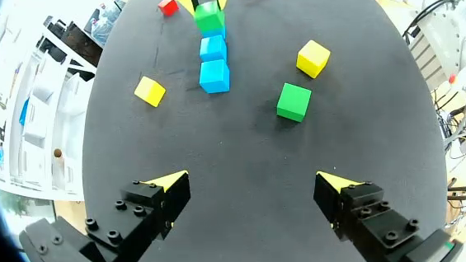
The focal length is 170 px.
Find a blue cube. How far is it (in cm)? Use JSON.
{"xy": [214, 74], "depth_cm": 19.9}
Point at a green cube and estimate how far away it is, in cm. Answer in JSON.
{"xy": [294, 100], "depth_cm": 17.6}
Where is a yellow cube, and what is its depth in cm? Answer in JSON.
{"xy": [313, 57], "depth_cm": 18.8}
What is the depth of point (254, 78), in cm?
22.3
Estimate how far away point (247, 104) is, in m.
0.21
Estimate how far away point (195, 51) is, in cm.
25.4
